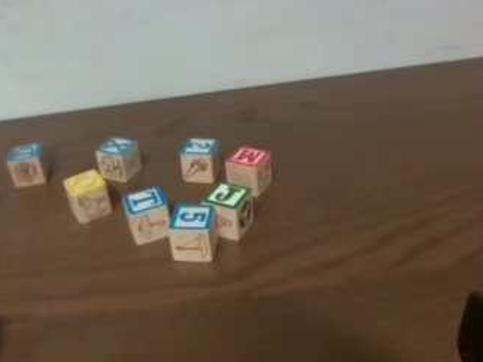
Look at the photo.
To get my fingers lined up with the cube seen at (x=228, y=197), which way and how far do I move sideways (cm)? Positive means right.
+1.6
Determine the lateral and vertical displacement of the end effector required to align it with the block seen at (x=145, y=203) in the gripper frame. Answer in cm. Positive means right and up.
[-4.8, -10.9]
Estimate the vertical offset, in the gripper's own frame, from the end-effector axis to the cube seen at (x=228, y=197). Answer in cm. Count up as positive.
-10.3
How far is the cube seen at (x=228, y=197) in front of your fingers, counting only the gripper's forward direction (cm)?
25.3
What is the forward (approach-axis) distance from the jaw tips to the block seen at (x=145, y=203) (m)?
0.254
